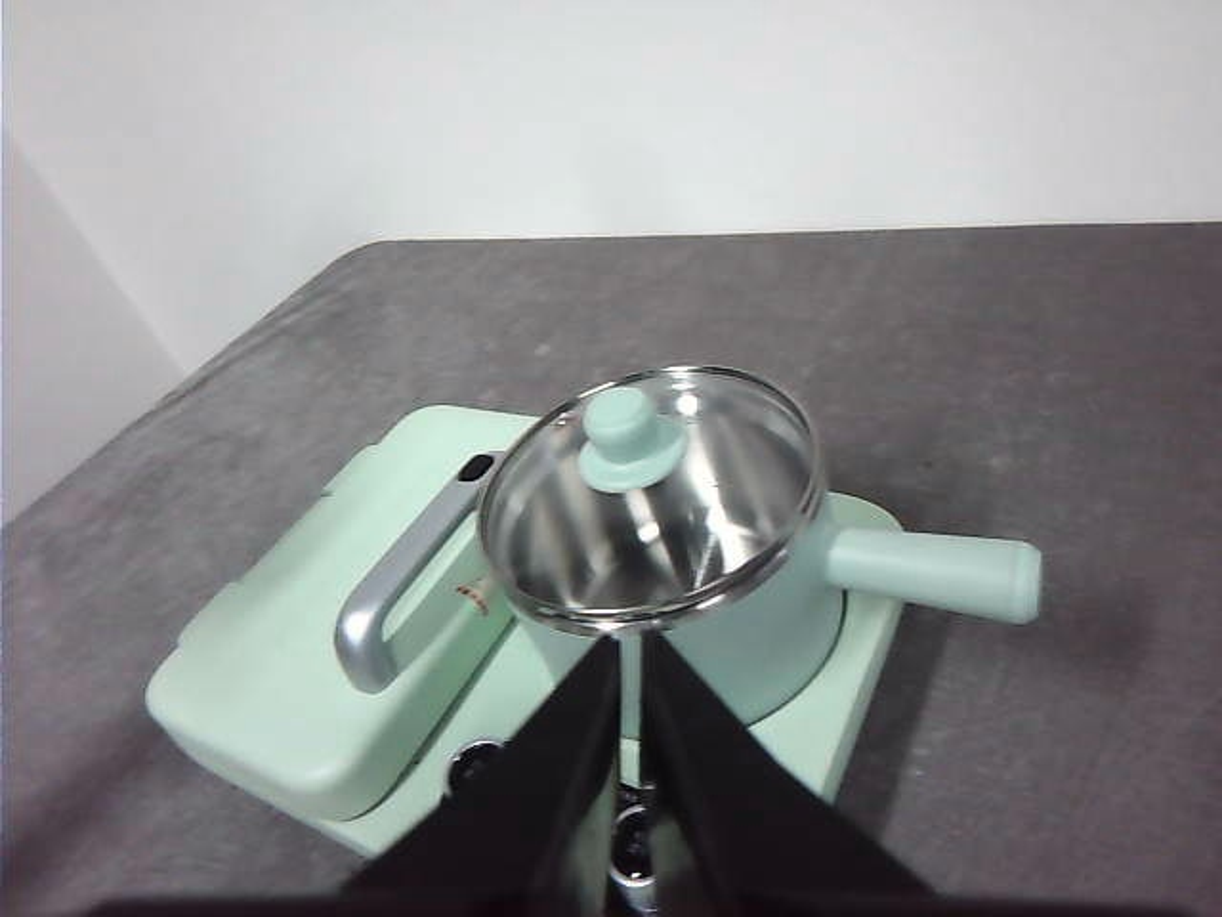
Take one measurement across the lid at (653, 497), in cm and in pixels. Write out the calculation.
Actual size ~ 15.2 cm
Edge pixels: (489, 563), (811, 434)
Size in the image = sqrt((811 - 489)**2 + (563 - 434)**2) = 347 px
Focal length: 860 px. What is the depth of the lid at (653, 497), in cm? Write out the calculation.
Distance from the camera = focal length * actual size / size in the image = 860 * 15.2 / 347 = 37.7 cm
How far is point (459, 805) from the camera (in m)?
0.078
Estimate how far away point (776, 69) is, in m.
0.725
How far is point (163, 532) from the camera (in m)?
0.726
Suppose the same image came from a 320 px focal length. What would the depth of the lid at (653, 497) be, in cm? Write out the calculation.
Distance from the camera = focal length * actual size / size in the image = 320 * 15.2 / 347 = 14.0 cm
